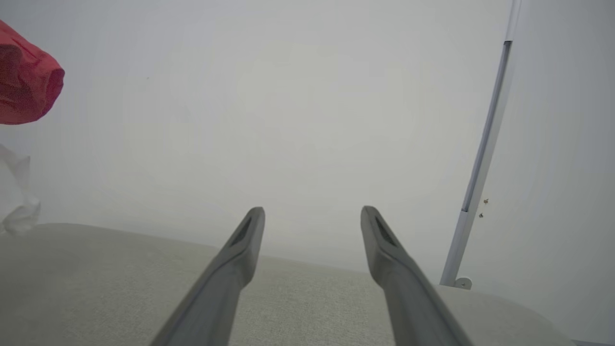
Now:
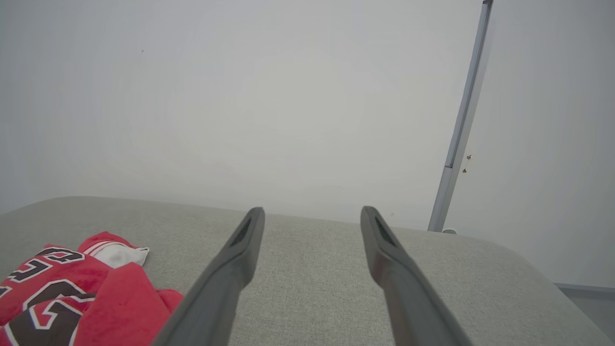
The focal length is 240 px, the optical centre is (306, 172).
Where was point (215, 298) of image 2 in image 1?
on the gripper
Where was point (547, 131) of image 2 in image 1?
[569, 176]
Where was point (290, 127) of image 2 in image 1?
[294, 161]
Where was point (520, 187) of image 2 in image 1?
[541, 235]
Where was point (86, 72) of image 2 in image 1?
[86, 94]
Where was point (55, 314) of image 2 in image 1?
out of view
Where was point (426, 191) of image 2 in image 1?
[440, 236]
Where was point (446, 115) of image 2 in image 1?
[462, 156]
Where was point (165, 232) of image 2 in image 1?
[145, 280]
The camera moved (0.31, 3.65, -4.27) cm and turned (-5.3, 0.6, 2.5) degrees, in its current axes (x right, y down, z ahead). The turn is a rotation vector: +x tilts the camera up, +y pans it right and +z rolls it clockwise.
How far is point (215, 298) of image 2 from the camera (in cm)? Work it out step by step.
In image 1: it moves with the camera, so can't triangulate
Estimated depth ≈ 7.2 cm
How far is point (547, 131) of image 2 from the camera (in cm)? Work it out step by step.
In image 1: (569, 176)
Lens distortion: too large to triangulate
Estimated depth ≈ 56.5 cm
